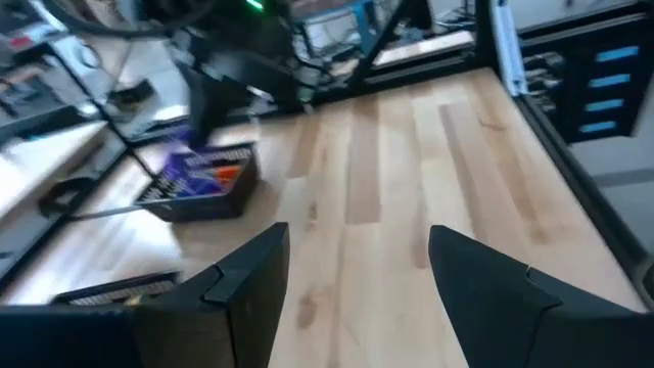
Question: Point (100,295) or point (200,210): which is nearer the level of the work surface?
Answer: point (200,210)

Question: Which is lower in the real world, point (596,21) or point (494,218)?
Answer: point (494,218)

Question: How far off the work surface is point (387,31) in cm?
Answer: 10 centimetres

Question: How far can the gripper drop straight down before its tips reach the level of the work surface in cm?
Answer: 18 centimetres

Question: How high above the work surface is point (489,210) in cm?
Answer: 0 centimetres

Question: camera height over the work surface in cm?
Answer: 26 centimetres

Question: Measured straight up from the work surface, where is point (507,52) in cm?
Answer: 4 centimetres

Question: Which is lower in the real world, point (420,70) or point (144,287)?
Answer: point (420,70)

